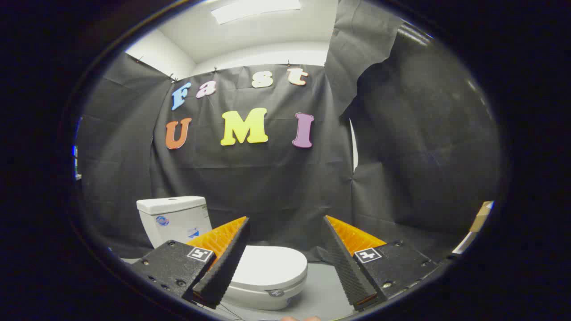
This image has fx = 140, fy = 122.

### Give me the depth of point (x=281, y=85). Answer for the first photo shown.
~1105 mm

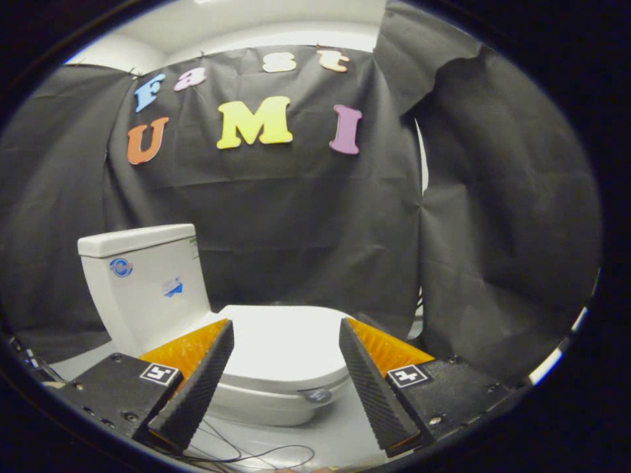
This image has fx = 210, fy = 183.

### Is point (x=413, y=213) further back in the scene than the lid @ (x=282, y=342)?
yep

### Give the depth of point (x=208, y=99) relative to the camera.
~795 mm

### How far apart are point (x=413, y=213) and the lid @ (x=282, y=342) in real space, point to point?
~790 mm

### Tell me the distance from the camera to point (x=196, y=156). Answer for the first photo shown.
~963 mm

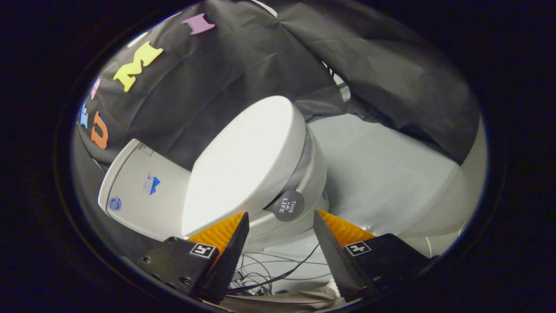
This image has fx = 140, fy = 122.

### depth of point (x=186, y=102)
~539 mm

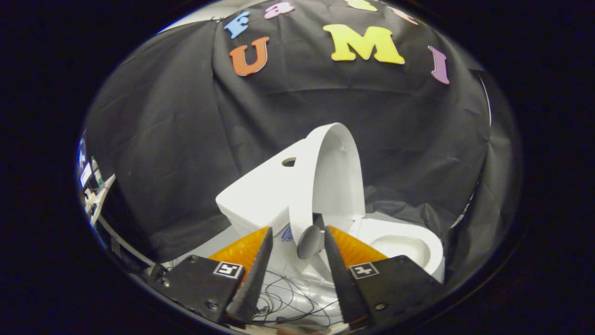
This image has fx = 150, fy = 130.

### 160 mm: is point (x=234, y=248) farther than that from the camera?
nope

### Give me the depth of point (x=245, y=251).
~95 mm

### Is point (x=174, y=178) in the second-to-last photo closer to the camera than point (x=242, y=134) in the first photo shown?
yep

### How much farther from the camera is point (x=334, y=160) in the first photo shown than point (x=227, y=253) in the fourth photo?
889 mm

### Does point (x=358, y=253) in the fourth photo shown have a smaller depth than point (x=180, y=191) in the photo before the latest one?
yep

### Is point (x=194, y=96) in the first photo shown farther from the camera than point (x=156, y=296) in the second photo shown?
yep

